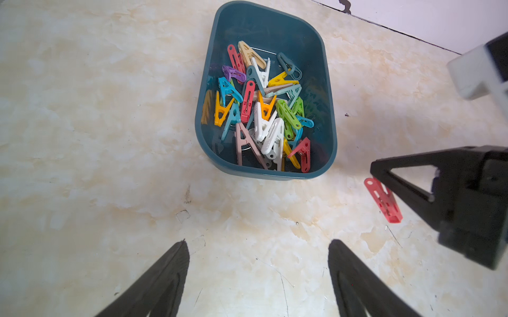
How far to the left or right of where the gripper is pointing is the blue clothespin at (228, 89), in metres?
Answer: left: 0.037 metres
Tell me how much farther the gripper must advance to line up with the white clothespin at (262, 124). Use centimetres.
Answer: 16.0 centimetres
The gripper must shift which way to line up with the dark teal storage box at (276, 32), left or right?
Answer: right
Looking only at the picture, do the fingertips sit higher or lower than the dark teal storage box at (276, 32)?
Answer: lower
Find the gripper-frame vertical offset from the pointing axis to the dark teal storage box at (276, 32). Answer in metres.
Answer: up: 0.123 metres
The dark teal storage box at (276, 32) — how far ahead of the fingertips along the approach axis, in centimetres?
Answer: 28.5 centimetres
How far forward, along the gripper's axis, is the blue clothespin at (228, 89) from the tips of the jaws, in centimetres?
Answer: 19.6 centimetres
